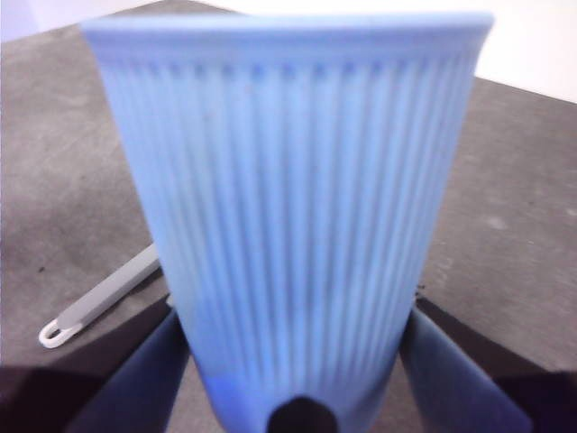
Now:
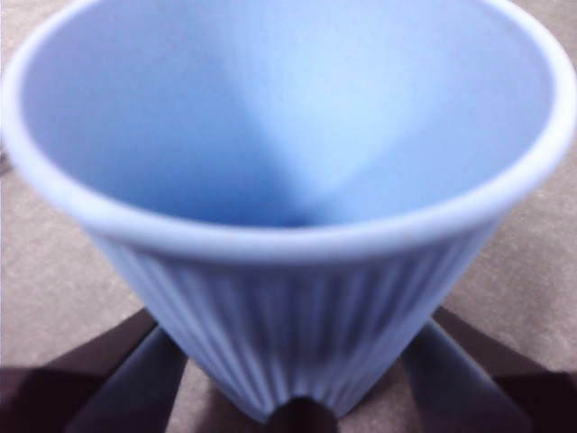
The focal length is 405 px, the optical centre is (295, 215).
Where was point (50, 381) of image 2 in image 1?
on the gripper
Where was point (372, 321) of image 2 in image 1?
on the gripper
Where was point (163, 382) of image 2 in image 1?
on the gripper
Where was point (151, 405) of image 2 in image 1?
on the gripper
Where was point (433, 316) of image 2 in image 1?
on the gripper
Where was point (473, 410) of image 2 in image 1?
on the gripper
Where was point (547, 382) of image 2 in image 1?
on the gripper
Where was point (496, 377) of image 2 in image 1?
on the gripper
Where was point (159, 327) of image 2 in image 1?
on the gripper
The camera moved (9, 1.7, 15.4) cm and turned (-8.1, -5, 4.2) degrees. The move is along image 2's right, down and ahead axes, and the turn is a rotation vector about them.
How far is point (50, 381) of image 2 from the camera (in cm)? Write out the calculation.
Match in image 1: it moves with the camera, so can't triangulate
Depth by eye ≈ 5.8 cm
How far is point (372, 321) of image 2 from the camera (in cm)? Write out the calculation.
Match in image 1: it moves with the camera, so can't triangulate
Depth by eye ≈ 5.7 cm
